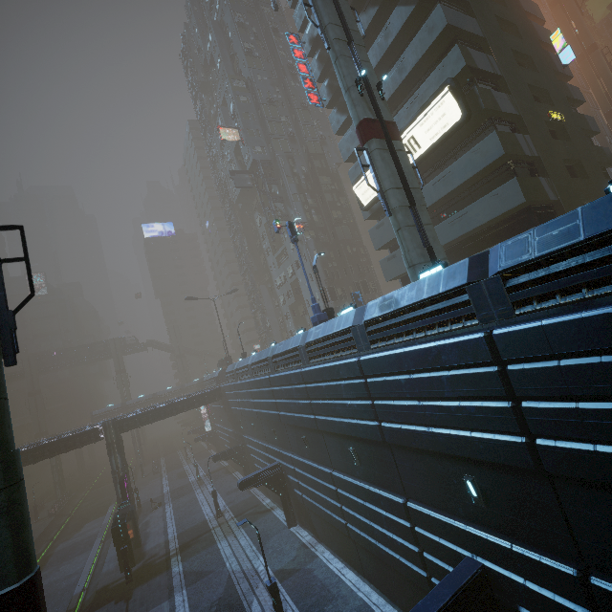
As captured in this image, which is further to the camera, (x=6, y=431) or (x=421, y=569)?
(x=421, y=569)

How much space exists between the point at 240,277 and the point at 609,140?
6829cm

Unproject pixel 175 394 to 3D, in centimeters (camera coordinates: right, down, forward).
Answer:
(-2949, 1998, 6912)

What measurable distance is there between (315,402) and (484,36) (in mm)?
26185

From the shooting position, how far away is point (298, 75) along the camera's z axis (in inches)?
2135

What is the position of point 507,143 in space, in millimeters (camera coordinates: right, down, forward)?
(11594, -9336, 17625)

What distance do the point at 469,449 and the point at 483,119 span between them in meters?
19.3

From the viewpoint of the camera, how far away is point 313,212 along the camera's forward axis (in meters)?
47.3

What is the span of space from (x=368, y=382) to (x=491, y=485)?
17.1 ft

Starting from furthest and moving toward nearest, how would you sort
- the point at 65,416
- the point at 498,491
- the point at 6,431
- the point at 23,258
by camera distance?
1. the point at 65,416
2. the point at 498,491
3. the point at 23,258
4. the point at 6,431

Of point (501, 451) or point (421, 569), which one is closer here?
point (501, 451)

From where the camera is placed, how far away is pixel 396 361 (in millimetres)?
11250

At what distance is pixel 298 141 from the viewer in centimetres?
4994

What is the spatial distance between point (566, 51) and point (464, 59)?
1531 centimetres

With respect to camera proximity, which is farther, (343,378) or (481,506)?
(343,378)

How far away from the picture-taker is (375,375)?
12547 millimetres

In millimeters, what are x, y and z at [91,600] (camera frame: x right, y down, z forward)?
(-16958, 23228, 24172)

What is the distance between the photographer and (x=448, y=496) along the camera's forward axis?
10625 millimetres

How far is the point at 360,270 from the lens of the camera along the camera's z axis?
46.6 metres

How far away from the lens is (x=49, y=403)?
7844 centimetres

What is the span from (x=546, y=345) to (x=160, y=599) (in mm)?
27772

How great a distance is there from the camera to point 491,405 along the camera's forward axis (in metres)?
8.38

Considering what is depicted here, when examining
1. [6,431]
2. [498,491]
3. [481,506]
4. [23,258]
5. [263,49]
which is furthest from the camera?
[263,49]
